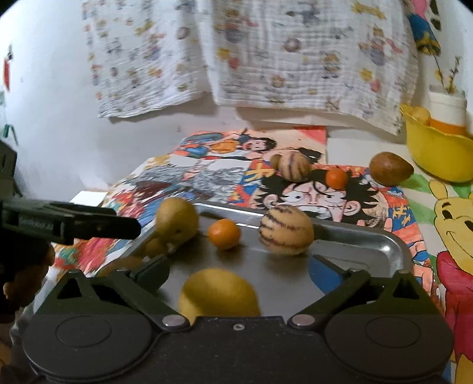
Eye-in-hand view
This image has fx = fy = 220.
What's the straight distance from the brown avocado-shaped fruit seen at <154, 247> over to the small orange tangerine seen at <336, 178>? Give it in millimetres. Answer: 257 millimeters
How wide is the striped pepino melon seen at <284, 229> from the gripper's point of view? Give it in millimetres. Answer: 52 millimeters
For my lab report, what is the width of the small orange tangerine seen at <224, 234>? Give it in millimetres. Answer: 34 millimeters
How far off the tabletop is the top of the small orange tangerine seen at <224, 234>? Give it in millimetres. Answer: 31 millimeters
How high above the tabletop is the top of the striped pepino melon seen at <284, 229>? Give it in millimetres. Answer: 52 millimeters
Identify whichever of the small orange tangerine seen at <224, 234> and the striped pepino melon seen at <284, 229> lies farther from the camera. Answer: The small orange tangerine
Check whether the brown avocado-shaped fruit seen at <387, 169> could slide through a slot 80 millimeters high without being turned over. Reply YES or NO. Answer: YES
